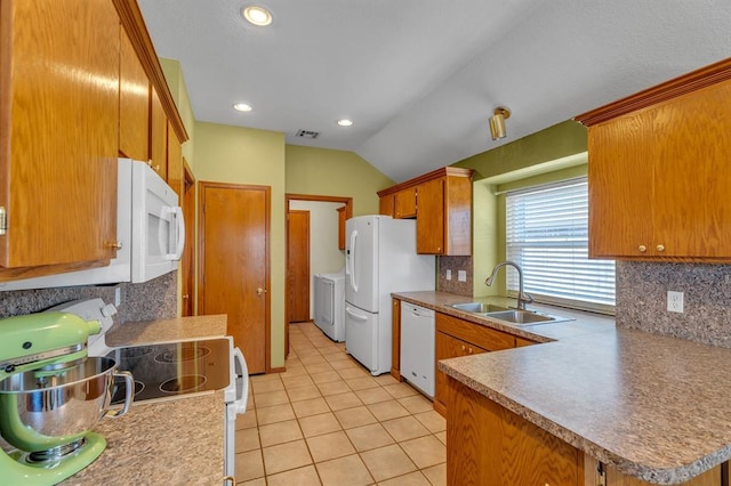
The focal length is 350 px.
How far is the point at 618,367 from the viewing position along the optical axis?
1.41 metres

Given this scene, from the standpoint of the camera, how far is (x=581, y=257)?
9.04 feet

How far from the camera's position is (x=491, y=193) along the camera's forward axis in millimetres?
3598

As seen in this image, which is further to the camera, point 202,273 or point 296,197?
point 296,197

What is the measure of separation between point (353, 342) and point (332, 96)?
8.88 feet

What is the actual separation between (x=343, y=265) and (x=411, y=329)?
326 cm

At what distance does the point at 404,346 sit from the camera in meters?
3.41

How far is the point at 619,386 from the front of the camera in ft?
4.03

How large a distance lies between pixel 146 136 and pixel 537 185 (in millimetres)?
2966

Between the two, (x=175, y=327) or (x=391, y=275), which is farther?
(x=391, y=275)

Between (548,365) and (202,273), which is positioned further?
(202,273)

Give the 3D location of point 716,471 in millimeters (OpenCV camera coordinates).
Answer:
(1155, 753, 1140)

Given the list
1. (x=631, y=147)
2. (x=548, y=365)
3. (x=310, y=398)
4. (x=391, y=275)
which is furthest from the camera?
(x=391, y=275)

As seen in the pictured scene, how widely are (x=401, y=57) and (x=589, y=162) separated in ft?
4.44

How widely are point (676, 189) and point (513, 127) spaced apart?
1.45 meters

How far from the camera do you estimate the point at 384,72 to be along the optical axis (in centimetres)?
255

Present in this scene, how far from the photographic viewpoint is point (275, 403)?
9.92ft

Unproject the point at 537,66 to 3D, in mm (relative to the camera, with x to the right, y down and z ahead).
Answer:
(1084, -1113, 2186)

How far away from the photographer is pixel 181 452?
854 mm

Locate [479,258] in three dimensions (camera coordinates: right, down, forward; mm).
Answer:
(1145, 155, 3492)

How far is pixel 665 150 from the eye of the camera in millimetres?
1609

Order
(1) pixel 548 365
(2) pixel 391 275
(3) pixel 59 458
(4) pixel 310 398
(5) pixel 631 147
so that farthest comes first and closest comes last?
(2) pixel 391 275 > (4) pixel 310 398 > (5) pixel 631 147 > (1) pixel 548 365 > (3) pixel 59 458

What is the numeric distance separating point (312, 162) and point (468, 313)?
275 centimetres
